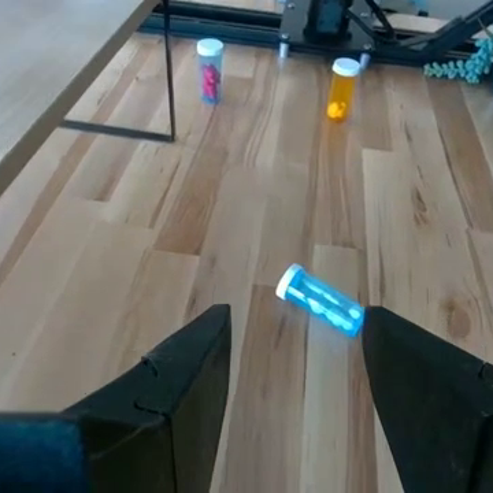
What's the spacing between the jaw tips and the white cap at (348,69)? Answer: 0.41 meters.
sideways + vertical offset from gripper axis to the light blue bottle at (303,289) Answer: Right: 0.02 meters, then down: 0.08 meters.
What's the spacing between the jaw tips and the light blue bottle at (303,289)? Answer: 0.20 meters.
